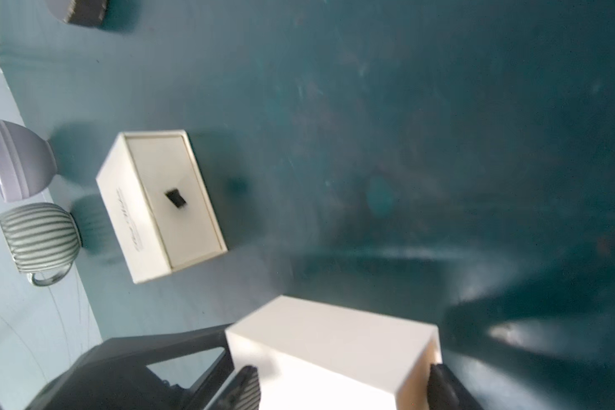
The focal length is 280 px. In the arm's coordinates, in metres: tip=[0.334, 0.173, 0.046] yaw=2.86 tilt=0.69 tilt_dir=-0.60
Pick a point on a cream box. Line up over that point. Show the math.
Cream box: pixel (332, 338)
Spot straight below the gripper: (335, 384)
Offset right in the image ≈ -0.010 m
Offset up in the image ≈ 0.005 m
Image right, in the arm's axes = (cos(yaw), sin(yaw)) = (cos(2.86), sin(2.86)) = (-0.961, 0.278)
Image up, in the arm's axes = (-sin(yaw), cos(yaw)) = (-0.278, -0.961)
Move = offset right × image right + offset up × image up = -0.010 × (-0.961, 0.278) + 0.005 × (-0.278, -0.961) = (0.008, -0.008) m
Goal = tip + move = (0.334, 0.173) + (0.008, -0.008) = (0.342, 0.165) m
Length of the move = √(0.008² + (-0.008)²) = 0.011 m
Lined up to begin with (within 0.02 m)? 0.011 < 0.02, so yes
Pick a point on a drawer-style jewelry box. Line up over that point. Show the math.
Drawer-style jewelry box: pixel (161, 204)
Spot straight below the gripper: (335, 384)
Offset right in the image ≈ -0.139 m
Offset up in the image ≈ 0.039 m
Image right, in the arm's axes = (cos(yaw), sin(yaw)) = (cos(2.86), sin(2.86)) = (-0.961, 0.278)
Image up, in the arm's axes = (-sin(yaw), cos(yaw)) = (-0.278, -0.961)
Move = offset right × image right + offset up × image up = -0.139 × (-0.961, 0.278) + 0.039 × (-0.278, -0.961) = (0.123, -0.076) m
Goal = tip + move = (0.334, 0.173) + (0.123, -0.076) = (0.457, 0.097) m
Length of the move = √(0.123² + (-0.076)²) = 0.145 m
Lined up to begin with (within 0.02 m)? 0.145 ≥ 0.02, so no
